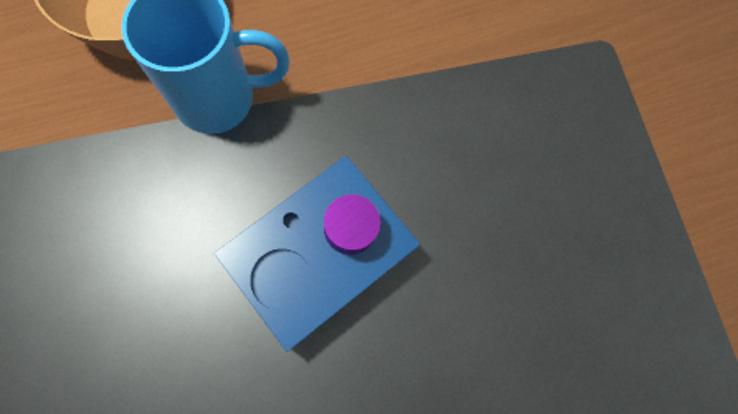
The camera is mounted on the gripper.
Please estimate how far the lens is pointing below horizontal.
75°
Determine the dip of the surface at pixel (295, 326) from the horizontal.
0°
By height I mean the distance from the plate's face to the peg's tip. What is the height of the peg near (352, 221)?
2.6 cm
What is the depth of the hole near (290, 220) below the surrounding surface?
1.2 cm
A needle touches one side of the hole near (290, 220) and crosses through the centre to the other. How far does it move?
1.2 cm
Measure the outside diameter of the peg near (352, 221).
3.9 cm
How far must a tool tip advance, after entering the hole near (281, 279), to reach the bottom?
0.6 cm
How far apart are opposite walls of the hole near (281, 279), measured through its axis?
4.5 cm
